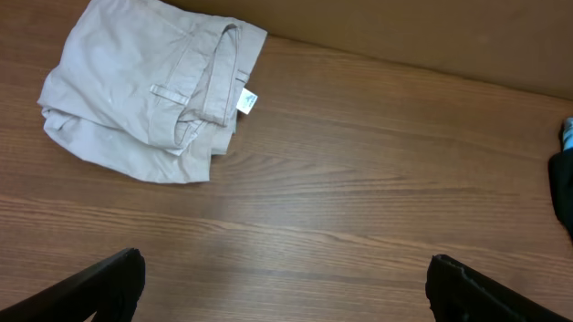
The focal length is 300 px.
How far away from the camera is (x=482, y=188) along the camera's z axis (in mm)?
611

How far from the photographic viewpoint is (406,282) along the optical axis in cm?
52.9

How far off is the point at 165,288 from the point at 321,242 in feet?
0.86

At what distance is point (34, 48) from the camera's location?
507mm

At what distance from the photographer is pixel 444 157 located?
0.61 m

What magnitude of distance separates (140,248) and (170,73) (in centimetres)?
27.2

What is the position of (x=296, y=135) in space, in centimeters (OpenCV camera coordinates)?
(1.8, -4.8, 56.0)

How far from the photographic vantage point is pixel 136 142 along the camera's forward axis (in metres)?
0.44

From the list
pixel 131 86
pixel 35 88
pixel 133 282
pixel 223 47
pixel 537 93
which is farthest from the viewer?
pixel 537 93

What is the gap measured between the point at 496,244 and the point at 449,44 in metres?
0.41

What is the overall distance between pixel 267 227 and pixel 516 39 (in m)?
0.57

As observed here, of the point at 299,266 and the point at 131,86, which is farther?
the point at 299,266

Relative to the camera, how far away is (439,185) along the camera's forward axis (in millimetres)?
592

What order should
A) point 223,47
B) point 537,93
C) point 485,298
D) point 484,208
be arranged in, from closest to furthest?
1. point 485,298
2. point 223,47
3. point 484,208
4. point 537,93

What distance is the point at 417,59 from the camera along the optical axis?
0.63 metres

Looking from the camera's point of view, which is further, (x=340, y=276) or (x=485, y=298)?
(x=340, y=276)

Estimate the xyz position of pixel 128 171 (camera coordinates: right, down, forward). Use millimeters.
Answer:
(-235, 15, 439)

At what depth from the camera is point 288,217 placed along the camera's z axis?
0.52 m

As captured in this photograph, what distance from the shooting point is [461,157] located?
62.0 centimetres

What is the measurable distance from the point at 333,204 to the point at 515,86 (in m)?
0.55

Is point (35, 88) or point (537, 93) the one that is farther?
point (537, 93)

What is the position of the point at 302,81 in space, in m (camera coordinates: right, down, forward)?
(0.032, -0.158, 0.592)

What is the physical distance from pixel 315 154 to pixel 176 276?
31.2 centimetres
